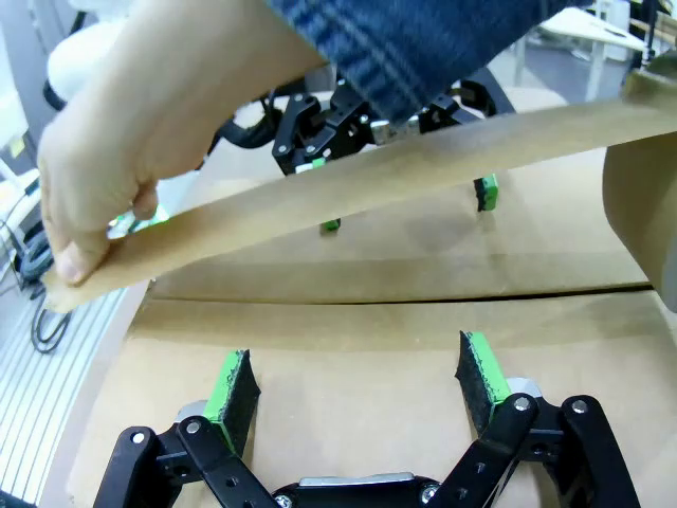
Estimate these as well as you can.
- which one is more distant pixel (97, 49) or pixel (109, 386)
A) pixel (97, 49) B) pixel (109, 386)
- A
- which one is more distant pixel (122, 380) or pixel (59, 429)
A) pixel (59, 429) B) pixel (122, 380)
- A
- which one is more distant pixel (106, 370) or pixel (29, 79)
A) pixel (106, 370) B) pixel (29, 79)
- B
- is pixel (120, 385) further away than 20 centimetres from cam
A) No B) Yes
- B
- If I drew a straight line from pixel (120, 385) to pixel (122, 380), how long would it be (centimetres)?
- 0.5 centimetres
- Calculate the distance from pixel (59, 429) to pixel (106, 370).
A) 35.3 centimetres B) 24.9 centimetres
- B
